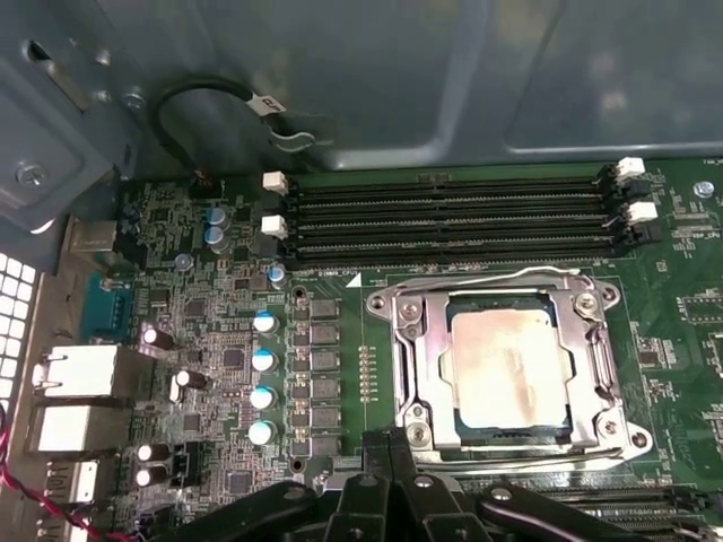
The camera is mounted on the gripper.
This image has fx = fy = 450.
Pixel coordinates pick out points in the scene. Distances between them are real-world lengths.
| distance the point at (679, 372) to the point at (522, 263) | 7 cm. |
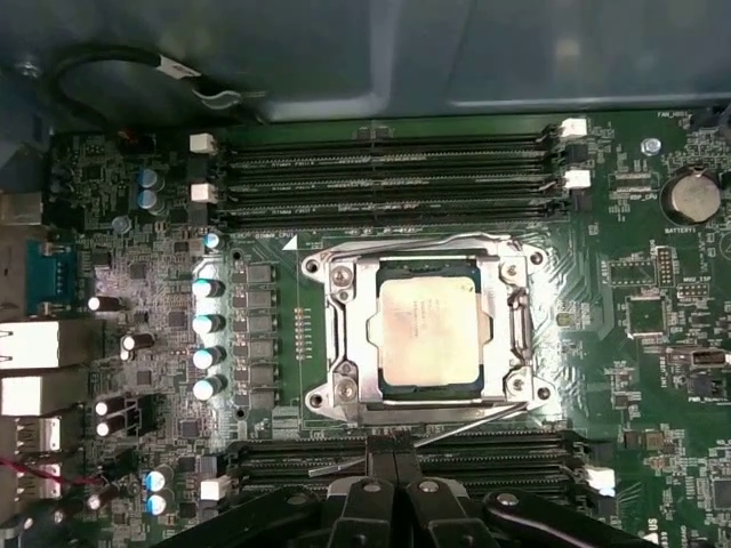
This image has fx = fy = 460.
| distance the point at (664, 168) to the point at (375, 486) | 18 cm. |
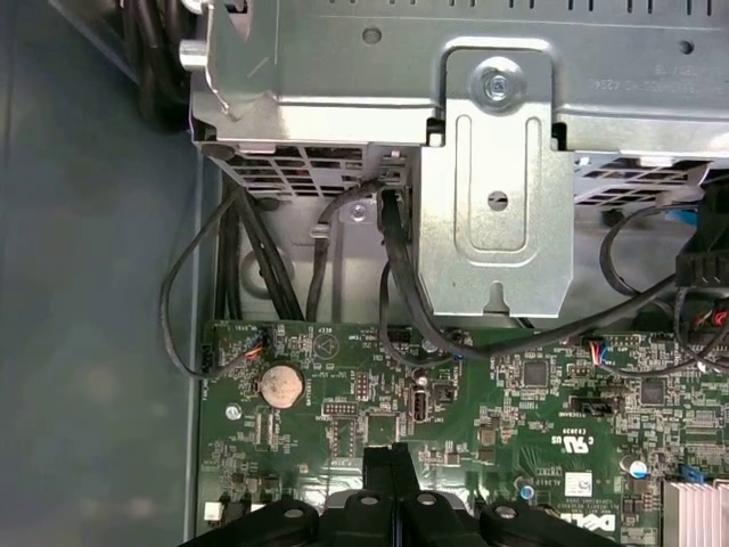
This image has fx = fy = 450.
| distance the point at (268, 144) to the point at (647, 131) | 12 cm. |
